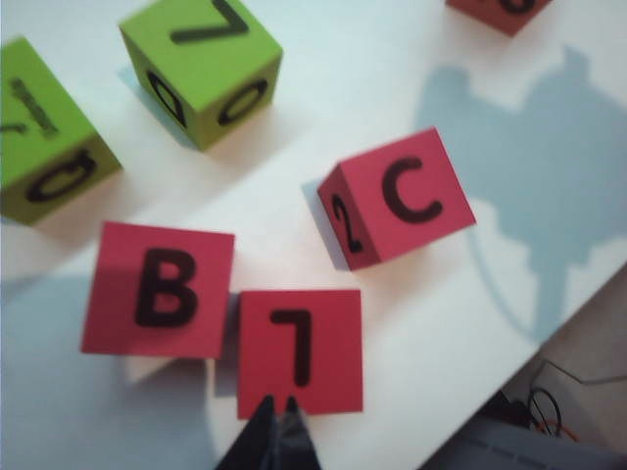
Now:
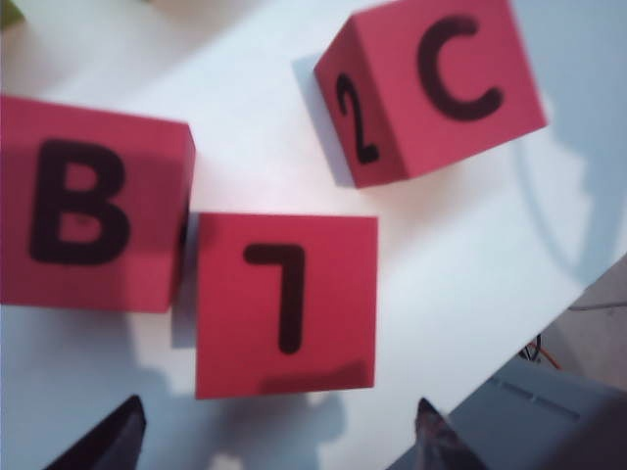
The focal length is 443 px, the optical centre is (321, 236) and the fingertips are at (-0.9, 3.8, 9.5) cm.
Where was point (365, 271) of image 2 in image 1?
[353, 327]
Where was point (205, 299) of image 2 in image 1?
[244, 347]
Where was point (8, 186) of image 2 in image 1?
[124, 278]
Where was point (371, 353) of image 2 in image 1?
[360, 385]
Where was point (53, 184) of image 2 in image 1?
[151, 276]
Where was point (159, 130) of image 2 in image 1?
[218, 239]
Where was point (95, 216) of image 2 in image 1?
[176, 295]
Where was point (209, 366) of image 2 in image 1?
[246, 395]
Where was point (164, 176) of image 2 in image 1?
[220, 268]
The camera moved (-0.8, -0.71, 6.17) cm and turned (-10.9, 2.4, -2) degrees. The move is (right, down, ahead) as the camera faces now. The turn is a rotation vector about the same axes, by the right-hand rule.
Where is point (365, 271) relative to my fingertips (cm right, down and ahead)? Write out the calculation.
Same point in image 1: (353, 327)
Lens distortion: small
Corrected for the turn = (353, 327) rotated by (10.9, -2.4, 2) degrees = (332, 242)
Shift in x = 332 − 365 = -33 px
Pixels from centre = 332 − 321 = 11 px
Depth = (focal length × move right − pixels from centre × move ahead) ÷ shift = (443 × (-0.8) − 11 × 6.17) ÷ (-33) = (-354.4 − 67.87) ÷ (-33) = -422.27 ÷ (-33) = 12.8 cm
Right of the camera = (x − centre x) × depth ÷ focal length = (365 − 321) × 12.8 ÷ 443 = 1.3 cm
Down from the camera = (y − centre y) × depth ÷ focal length = (271 − 236) × 12.8 ÷ 443 = 1.0 cm
Offset = (right, down, depth) − fingertips = (1.3, 1.0, 12.8) − (-0.9, 3.8, 9.5) = (2.2, -2.8, 3.3) cm
Between the fingers? no
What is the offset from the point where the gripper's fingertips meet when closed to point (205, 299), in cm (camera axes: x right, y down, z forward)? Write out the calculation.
Same point in image 1: (244, 347)
Lens distortion: small
Corrected for the turn = (244, 347) rotated by (10.9, -2.4, 2) degrees = (225, 258)
Shift in y = 258 − 299 = -41 px
Pixels from centre = 258 − 236 = 22 px
Depth = (focal length × move down − pixels from centre × move ahead) ÷ shift = (443 × (-0.71) − 22 × 6.17) ÷ (-41) = (-314.53 − 135.74) ÷ (-41) = -450.27 ÷ (-41) = 11.0 cm
Right of the camera = (x − centre x) × depth ÷ focal length = (205 − 321) × 11.0 ÷ 443 = -2.9 cm
Down from the camera = (y − centre y) × depth ÷ focal length = (299 − 236) × 11.0 ÷ 443 = 1.6 cm
Offset = (right, down, depth) − fingertips = (-2.9, 1.6, 11.0) − (-0.9, 3.8, 9.5) = (-2.0, -2.2, 1.5) cm
Between the fingers? no
